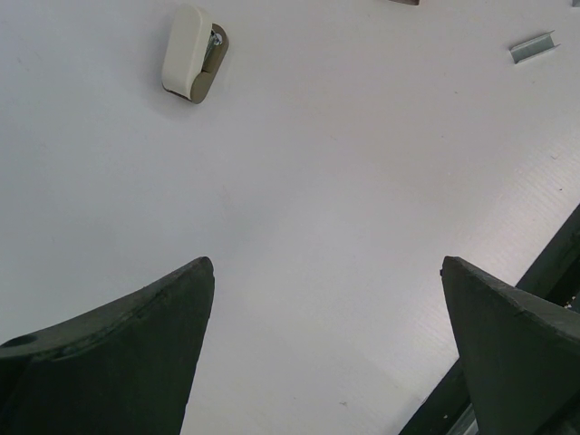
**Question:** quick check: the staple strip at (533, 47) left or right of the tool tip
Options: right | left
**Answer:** right

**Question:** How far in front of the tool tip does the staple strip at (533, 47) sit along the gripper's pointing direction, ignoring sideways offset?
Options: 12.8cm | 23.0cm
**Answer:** 23.0cm

